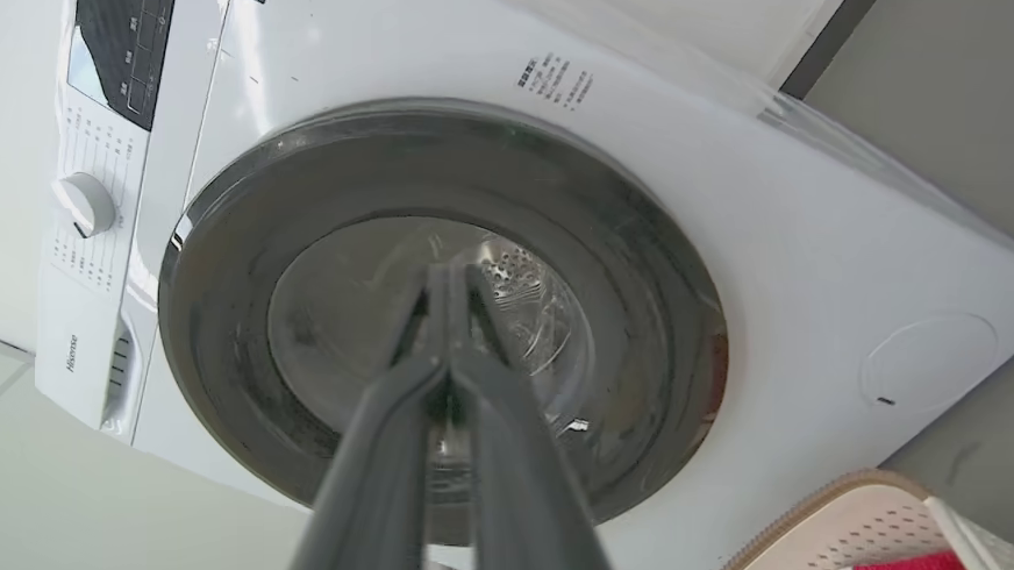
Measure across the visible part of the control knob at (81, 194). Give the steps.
Actual size ≈ 5.4 cm
Edges: (68, 175), (105, 230)
Size in pixels = sqrt((105 - 68)^2 + (230 - 175)^2) = 66 px
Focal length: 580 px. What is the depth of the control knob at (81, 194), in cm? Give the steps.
Distance = focal length * actual size / size in pixels = 580 * 5.4 / 66 = 47.5 cm
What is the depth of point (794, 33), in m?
0.898
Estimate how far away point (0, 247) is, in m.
1.276
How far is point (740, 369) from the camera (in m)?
0.506
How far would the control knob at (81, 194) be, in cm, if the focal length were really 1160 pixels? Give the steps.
Distance = focal length * actual size / size in pixels = 1160 * 5.4 / 66 = 94.9 cm
